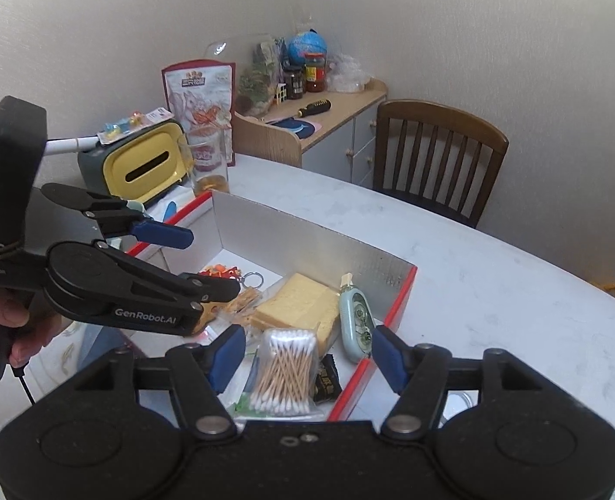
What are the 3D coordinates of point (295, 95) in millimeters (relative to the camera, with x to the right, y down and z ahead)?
(-39, -478, 921)

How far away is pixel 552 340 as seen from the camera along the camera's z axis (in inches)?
13.31

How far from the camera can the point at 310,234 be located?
1.185 feet

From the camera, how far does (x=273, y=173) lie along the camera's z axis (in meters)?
0.642

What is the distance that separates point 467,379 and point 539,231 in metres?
1.258

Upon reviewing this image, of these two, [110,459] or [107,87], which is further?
[107,87]

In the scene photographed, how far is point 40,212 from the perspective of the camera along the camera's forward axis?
0.136 meters

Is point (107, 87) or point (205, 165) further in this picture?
point (107, 87)

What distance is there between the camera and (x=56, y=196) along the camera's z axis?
0.166m

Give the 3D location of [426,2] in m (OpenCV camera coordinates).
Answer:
(0.377, -0.794, 0.757)

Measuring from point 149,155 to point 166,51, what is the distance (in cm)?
33.0

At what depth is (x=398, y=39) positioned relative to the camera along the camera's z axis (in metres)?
0.890

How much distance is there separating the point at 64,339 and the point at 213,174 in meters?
0.342

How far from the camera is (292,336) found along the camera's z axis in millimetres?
260

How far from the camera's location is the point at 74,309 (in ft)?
0.380

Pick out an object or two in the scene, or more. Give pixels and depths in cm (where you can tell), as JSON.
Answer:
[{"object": "pale green correction-tape dispenser", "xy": [356, 320], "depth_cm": 33.2}, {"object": "key ring", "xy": [254, 281]}, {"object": "white marbled desk", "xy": [512, 298], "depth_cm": 39.6}, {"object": "small dark packet", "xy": [328, 383], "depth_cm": 29.4}]

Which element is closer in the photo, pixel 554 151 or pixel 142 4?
pixel 142 4

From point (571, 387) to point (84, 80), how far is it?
0.975 metres
